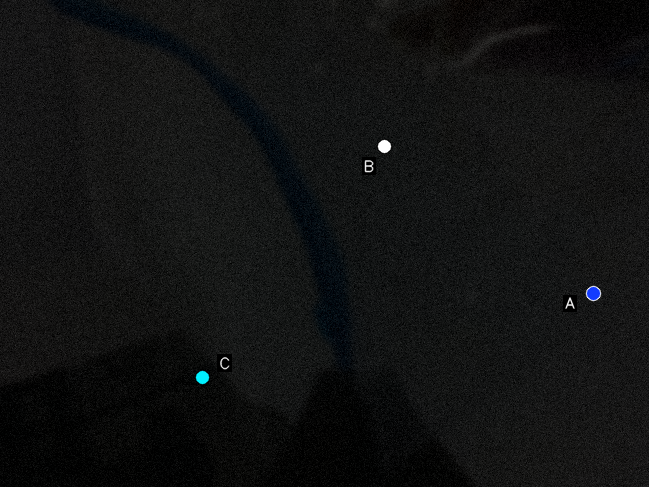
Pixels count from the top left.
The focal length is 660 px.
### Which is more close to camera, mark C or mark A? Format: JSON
{"answer": "mark A"}

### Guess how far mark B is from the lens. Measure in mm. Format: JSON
{"answer_mm": 318}

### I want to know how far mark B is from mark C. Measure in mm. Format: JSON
{"answer_mm": 1288}

